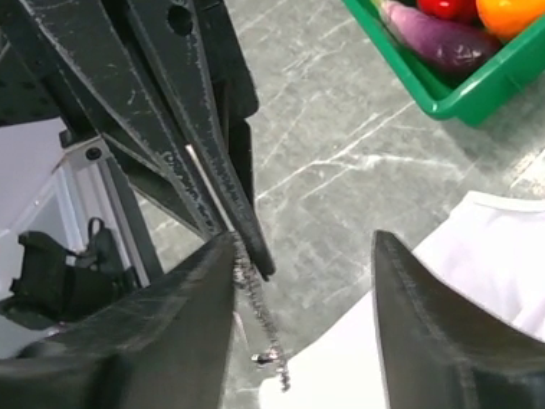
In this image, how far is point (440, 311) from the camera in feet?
0.293

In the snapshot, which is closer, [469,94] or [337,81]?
[469,94]

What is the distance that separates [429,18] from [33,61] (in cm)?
36.1

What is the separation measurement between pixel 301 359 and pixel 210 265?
0.384m

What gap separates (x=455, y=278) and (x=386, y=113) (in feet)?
0.560

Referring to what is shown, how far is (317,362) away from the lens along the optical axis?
471 mm

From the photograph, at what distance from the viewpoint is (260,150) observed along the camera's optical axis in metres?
0.607

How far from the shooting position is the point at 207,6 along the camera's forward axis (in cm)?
20.2

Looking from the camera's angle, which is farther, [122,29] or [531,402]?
[122,29]

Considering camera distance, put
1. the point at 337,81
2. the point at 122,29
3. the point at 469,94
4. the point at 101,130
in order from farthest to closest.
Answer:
the point at 337,81 → the point at 469,94 → the point at 101,130 → the point at 122,29

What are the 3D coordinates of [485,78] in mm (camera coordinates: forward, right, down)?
(379, 149, -88)

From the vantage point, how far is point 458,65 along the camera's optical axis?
42.0 cm

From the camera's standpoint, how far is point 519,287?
0.378m

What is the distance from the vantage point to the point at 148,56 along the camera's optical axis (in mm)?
173

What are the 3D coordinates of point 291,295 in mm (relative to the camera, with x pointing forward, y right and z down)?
(518, 18, 82)

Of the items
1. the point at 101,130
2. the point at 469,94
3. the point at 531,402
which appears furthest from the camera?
the point at 469,94

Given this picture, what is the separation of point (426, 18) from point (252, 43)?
265 millimetres

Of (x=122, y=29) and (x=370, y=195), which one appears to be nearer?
(x=122, y=29)

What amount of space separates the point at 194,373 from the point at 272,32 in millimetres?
602

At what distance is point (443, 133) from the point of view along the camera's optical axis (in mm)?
462

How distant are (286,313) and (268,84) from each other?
0.849 ft

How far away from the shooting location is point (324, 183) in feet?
1.747

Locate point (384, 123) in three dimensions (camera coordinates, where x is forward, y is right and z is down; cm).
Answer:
(50.6, 10.2, -7.4)
